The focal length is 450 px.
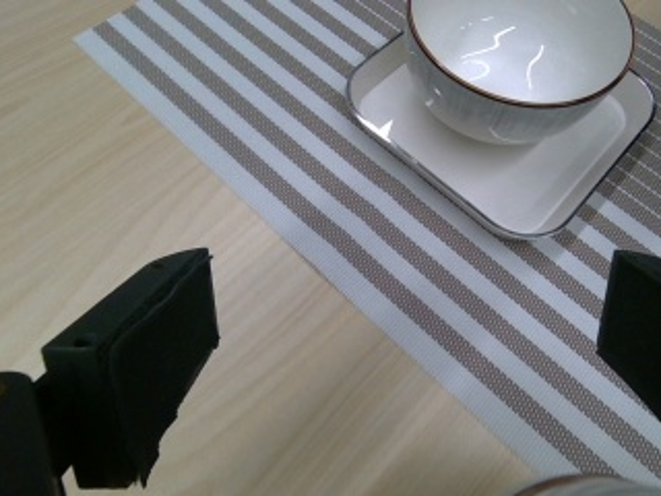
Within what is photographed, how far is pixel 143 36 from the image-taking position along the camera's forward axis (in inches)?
12.19

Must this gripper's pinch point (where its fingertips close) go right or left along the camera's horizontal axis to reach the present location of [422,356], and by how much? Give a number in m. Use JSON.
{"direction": "right", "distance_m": 0.027}

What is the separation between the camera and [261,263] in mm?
244

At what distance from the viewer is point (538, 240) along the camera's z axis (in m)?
0.244

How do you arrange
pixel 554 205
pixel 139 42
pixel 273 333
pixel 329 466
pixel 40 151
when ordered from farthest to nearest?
pixel 139 42, pixel 40 151, pixel 554 205, pixel 273 333, pixel 329 466

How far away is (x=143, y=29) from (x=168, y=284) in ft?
0.958

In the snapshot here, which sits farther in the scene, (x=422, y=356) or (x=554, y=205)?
(x=554, y=205)

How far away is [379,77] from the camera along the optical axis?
28.4 cm

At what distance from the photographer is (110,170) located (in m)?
0.269

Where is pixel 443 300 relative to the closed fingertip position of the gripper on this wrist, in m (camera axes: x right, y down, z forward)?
(0.041, 0.020, 0.120)

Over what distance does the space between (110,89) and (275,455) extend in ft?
0.787

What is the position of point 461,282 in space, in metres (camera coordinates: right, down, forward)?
(0.071, 0.018, 0.236)

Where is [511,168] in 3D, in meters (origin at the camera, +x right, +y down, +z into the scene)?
(0.109, -0.048, 0.260)

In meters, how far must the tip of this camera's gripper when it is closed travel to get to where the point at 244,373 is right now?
0.136

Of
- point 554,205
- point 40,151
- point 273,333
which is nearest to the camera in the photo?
point 273,333

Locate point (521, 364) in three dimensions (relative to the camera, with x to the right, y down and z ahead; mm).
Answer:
(97, 59, 218)

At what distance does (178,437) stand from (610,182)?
0.899ft

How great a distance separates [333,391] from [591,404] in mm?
127

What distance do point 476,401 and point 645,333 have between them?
0.149m

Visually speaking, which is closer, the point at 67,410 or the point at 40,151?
the point at 67,410

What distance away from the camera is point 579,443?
0.668 ft

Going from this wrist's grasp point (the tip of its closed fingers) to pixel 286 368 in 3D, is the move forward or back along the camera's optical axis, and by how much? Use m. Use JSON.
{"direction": "forward", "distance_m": 0.110}

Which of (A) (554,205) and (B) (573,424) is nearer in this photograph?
(B) (573,424)

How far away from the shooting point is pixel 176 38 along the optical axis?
30.8 cm

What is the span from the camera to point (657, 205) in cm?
25.0

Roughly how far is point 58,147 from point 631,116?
35.0 centimetres

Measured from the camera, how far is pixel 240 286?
239 millimetres
